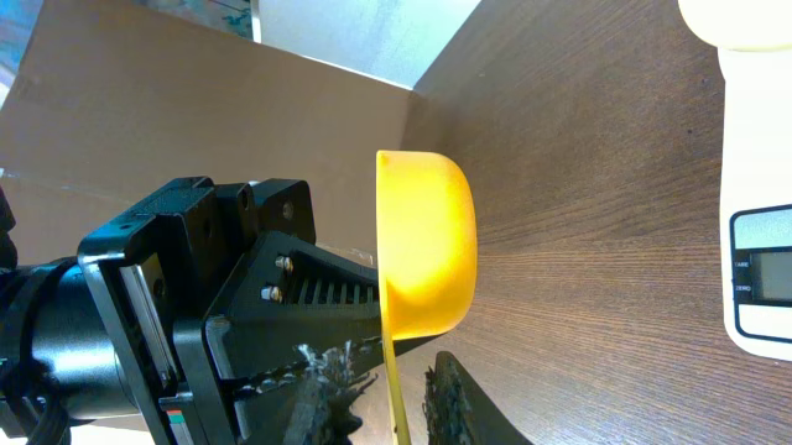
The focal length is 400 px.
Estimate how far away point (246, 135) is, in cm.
84.7
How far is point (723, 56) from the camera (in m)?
0.20
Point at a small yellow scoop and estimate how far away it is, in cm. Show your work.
Pixel: (425, 202)
Edge pixels: (380, 297), (472, 297)
Span in the image = 472 - 380 = 92 px
Physical span ≈ 2.6 cm
Distance = focal length · physical span / span in the image = 400 · 2.6 / 92 = 11.3 cm
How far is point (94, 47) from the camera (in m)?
0.79
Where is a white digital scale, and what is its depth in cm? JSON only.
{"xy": [744, 26], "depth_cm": 14.3}
